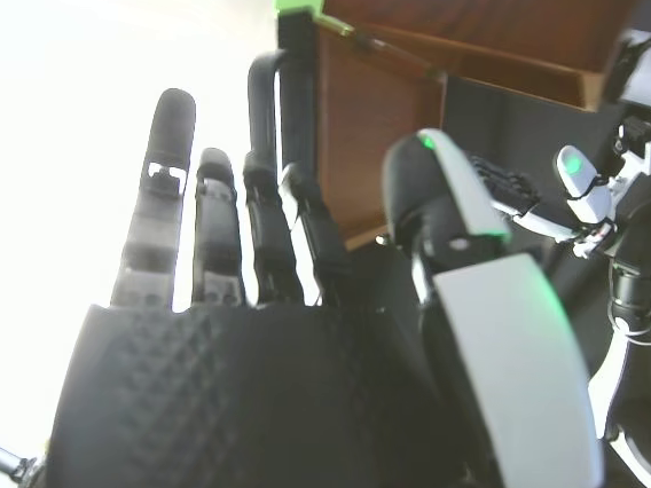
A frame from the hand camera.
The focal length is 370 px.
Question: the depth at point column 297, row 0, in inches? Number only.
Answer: 9.6

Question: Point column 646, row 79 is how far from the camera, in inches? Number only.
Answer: 14.6

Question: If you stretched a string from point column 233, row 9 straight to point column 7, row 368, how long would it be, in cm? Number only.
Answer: 43.1

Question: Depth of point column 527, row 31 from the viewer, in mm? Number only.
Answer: 133

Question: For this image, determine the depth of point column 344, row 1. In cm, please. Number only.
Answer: 16.1

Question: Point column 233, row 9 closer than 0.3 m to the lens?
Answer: Nope.

